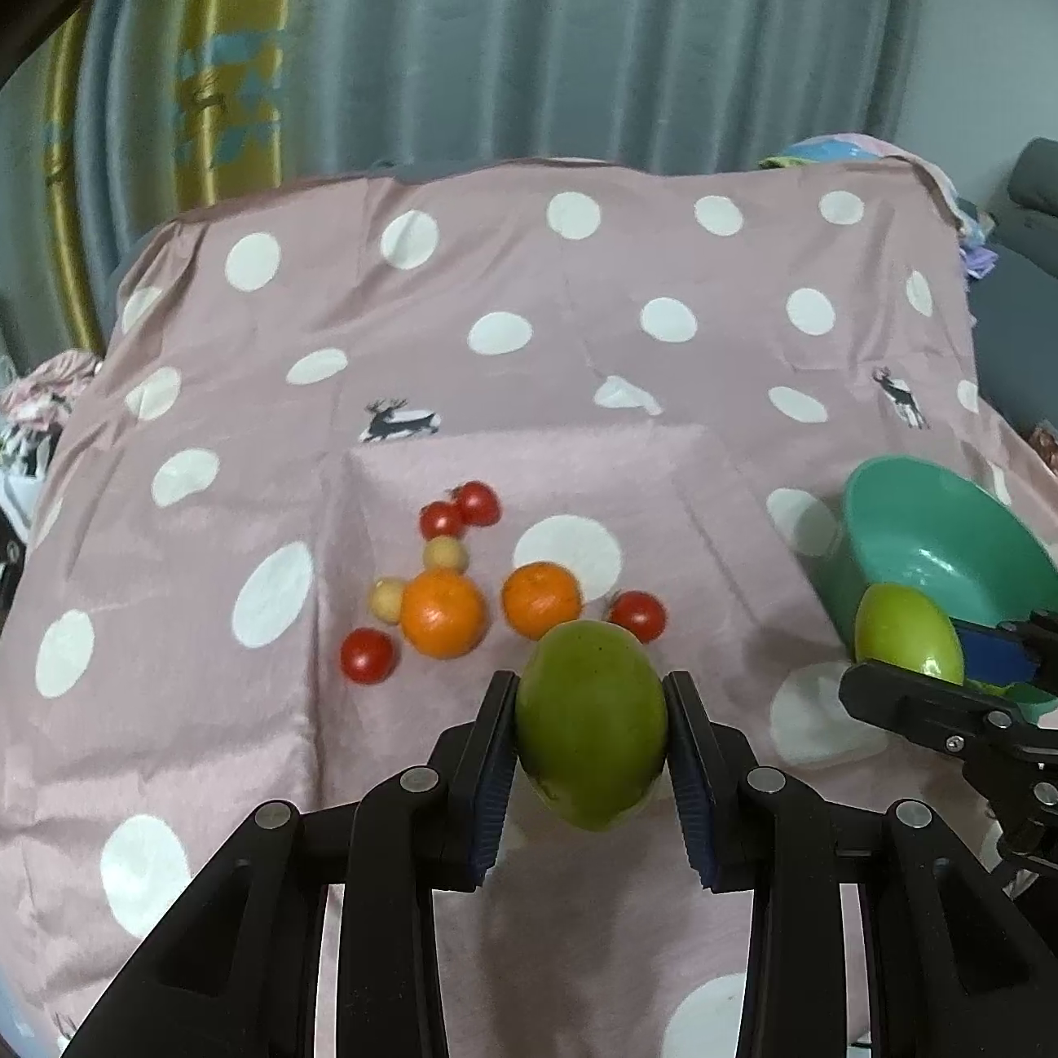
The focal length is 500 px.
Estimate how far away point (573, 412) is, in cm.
40.6
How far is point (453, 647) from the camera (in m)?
0.24
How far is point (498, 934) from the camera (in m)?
0.15
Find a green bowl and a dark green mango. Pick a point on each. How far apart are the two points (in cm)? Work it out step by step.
Green bowl: at (907, 504), depth ≈ 32.4 cm
Dark green mango: at (588, 732), depth ≈ 9.1 cm
Difference across the image ≈ 24.9 cm
Depth difference = 32.4 - 9.1 = 23.3 cm
Distance = √(difference across the image² + depth difference²) = √(24.9² + 23.3²) = 34.1 cm
